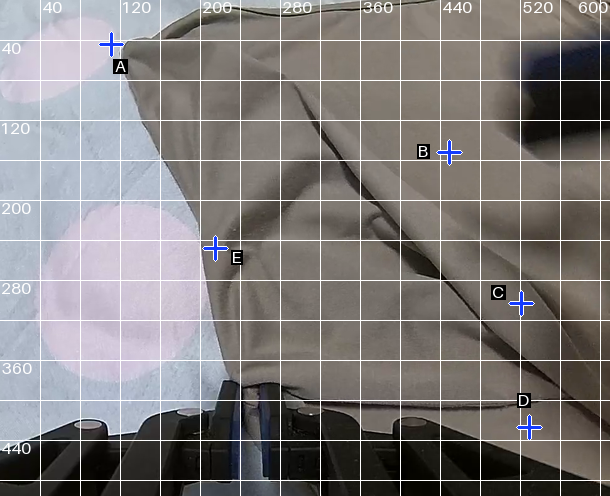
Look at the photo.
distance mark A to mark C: 9.6 inches
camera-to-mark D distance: 5.9 inches
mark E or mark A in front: Mark E
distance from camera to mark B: 8.6 inches
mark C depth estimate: 6.3 inches
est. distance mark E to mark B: 4.8 inches
